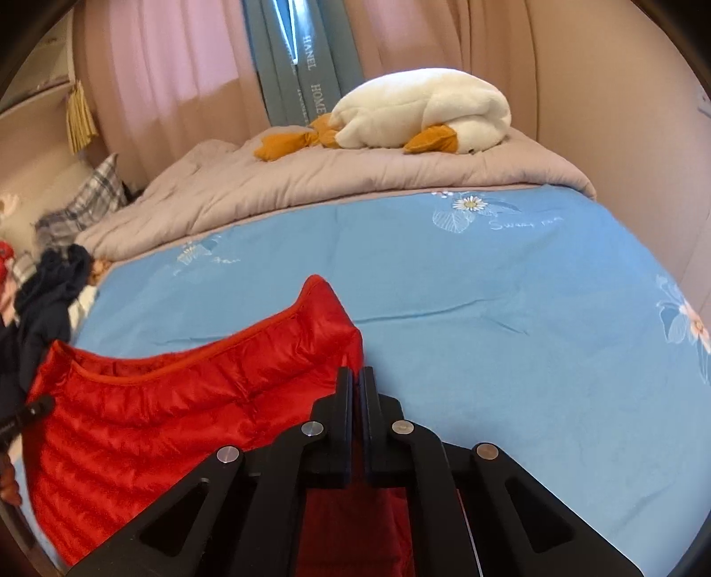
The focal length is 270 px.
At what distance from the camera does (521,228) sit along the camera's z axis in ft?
1.254

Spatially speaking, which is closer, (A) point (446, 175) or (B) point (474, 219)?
(B) point (474, 219)

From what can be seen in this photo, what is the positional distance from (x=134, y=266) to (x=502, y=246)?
32.84 inches

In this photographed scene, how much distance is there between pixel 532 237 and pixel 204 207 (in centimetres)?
69.9

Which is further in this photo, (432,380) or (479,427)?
(432,380)

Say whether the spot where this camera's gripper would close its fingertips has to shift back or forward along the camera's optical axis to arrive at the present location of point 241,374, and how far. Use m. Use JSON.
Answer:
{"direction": "forward", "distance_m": 0.043}

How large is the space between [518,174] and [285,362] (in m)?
0.617

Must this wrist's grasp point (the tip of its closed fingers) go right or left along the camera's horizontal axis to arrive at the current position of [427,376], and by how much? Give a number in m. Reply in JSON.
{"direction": "right", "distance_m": 0.066}

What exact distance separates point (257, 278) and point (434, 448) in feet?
1.252

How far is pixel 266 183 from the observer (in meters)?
0.558

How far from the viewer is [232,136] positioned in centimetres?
106.3

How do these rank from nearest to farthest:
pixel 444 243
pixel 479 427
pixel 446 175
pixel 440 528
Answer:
pixel 440 528 → pixel 479 427 → pixel 444 243 → pixel 446 175

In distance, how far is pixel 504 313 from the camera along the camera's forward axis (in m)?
0.272

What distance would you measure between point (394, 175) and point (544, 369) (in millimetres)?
466

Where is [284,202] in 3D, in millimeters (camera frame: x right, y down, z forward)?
(-153, -224, 554)

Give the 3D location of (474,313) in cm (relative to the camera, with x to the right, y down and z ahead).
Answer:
(13.1, 0.9, 28.2)

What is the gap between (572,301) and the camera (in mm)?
261

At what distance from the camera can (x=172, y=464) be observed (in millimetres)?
158

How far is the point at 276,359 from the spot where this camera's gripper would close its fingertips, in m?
0.066

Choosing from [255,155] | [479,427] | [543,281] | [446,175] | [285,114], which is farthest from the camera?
[285,114]

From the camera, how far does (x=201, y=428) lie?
16.6 cm

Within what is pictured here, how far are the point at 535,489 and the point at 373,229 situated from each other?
1.415 feet

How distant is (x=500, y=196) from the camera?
47.4 cm

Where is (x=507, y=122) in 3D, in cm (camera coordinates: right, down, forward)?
(40.3, -48.3, 52.1)

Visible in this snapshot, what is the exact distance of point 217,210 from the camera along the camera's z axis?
1.849 ft

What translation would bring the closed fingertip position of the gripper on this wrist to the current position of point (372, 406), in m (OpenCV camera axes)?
(0.004, -0.004, -0.046)

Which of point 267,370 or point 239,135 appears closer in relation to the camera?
point 267,370
